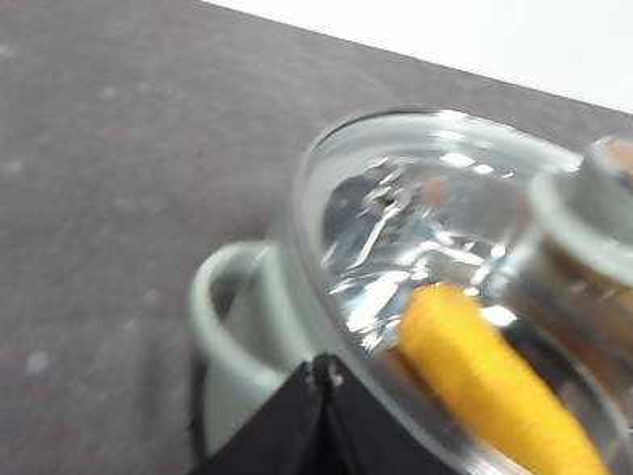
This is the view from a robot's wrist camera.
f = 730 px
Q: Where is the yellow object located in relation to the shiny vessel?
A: Inside the vessel
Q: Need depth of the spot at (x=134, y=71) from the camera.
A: 0.597 meters
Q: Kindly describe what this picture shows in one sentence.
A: The picture shows a close, slightly blurred view of a pale green vessel with a looped handle and a shiny metallic interior holding a yellow, elongated object, set on a dark grey surface with dark gripper tips at the lower edge.
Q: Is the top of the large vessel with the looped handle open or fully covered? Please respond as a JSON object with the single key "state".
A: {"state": "open"}
